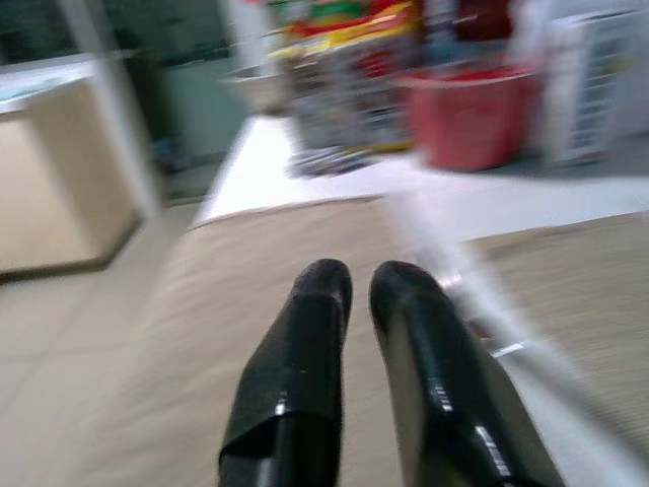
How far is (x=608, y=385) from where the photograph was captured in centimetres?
17.1

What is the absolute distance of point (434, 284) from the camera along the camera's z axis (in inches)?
3.40

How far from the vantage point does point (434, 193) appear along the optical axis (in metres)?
0.35

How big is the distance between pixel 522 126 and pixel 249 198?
25.3 cm

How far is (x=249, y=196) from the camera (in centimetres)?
39.6

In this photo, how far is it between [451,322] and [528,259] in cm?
20.7

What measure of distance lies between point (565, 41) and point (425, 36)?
15.9cm

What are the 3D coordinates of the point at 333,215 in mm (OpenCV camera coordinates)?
(4, -22, 335)

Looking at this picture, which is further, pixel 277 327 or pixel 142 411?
pixel 142 411

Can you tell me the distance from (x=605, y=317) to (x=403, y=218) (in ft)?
0.49

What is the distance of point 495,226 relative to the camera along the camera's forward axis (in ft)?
0.95

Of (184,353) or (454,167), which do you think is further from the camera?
(454,167)

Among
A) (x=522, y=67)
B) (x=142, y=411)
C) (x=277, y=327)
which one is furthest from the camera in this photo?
(x=522, y=67)

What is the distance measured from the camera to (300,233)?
31.8 cm

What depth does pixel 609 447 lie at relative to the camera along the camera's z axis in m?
0.15

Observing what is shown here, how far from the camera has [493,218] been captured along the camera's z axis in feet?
0.98

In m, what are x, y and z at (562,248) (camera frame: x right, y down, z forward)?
(0.147, 0.004, 0.255)

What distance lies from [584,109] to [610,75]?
0.088 ft

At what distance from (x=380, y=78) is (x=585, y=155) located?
19.7 centimetres

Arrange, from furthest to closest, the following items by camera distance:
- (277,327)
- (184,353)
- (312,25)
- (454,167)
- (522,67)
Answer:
(312,25) > (454,167) > (522,67) > (184,353) > (277,327)

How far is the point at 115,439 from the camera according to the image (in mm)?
181

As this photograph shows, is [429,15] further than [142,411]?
Yes

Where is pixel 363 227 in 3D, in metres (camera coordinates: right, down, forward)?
(0.027, -0.011, 0.312)
